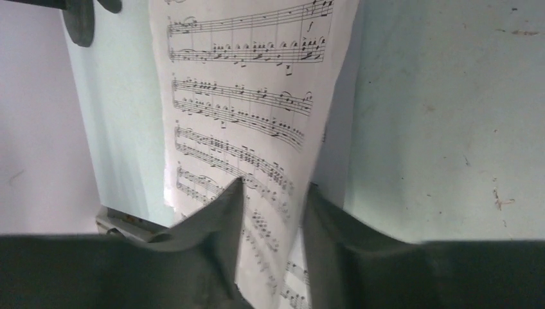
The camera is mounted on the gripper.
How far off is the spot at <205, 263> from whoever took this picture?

65 mm

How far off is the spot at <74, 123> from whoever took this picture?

599 mm

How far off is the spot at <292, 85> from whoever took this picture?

154 mm

